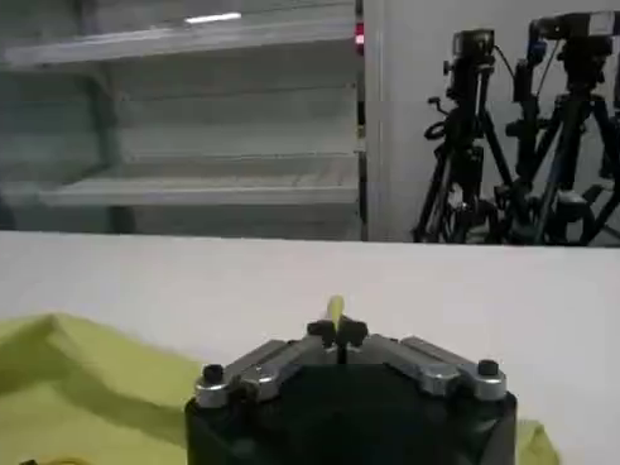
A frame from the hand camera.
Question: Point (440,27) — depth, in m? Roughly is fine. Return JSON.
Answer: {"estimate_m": 1.32}

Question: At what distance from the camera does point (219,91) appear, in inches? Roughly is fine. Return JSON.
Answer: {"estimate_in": 54}

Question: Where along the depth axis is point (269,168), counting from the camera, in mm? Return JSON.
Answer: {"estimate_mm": 1279}

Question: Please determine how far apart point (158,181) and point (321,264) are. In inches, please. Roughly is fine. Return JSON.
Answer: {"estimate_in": 36}

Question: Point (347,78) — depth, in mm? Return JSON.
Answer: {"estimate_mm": 1273}

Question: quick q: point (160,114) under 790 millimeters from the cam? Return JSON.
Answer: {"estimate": false}

